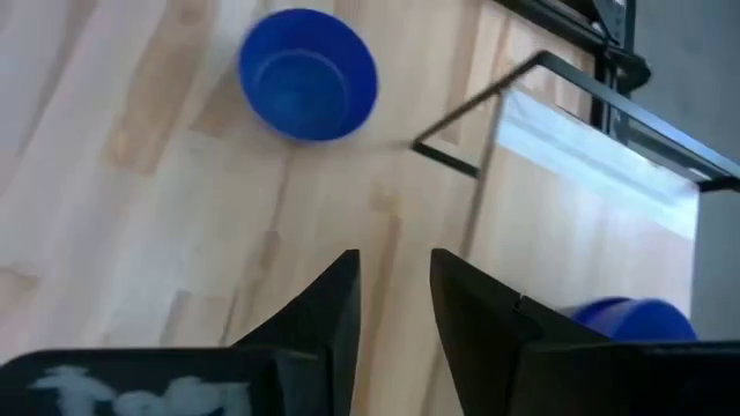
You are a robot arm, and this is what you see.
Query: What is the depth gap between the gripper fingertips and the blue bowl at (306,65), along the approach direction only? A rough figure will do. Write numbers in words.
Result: Two hundred ninety-one millimetres.
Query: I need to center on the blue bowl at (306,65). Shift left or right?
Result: Left.
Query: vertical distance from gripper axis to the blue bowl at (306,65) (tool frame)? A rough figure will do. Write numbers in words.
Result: Up by fifty-nine millimetres.
